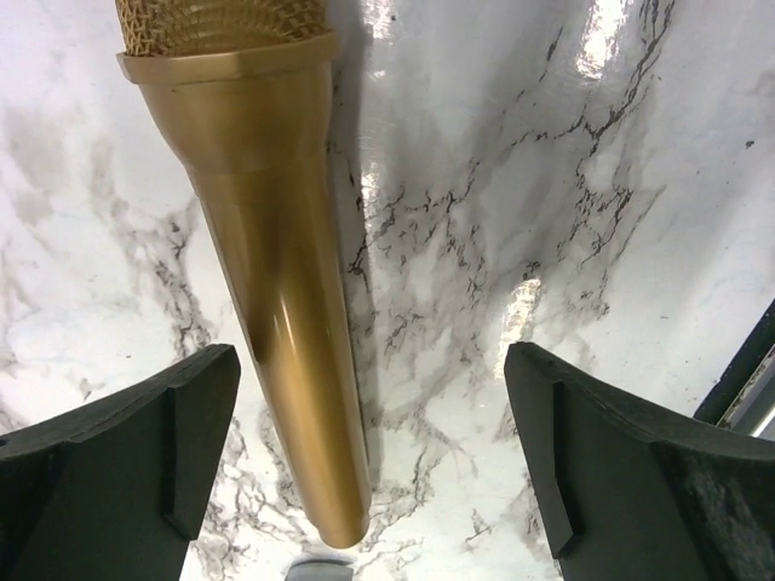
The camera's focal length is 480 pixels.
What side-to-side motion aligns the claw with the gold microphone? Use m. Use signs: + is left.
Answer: 0.028
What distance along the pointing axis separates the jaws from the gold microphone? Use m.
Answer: 0.022
